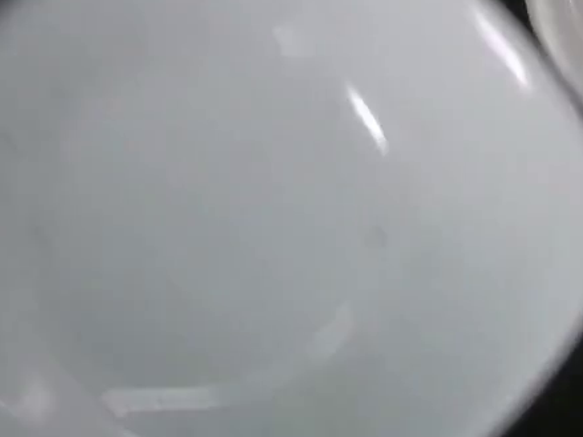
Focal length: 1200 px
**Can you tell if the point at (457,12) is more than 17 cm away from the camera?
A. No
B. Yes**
B

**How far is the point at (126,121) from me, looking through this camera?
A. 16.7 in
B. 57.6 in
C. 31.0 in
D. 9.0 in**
D

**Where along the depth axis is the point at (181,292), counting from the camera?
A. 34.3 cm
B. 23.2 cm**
B

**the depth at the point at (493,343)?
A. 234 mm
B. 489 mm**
A

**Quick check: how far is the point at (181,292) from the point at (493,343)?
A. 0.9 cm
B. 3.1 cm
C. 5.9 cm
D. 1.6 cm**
C

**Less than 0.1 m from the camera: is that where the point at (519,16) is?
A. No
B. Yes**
A

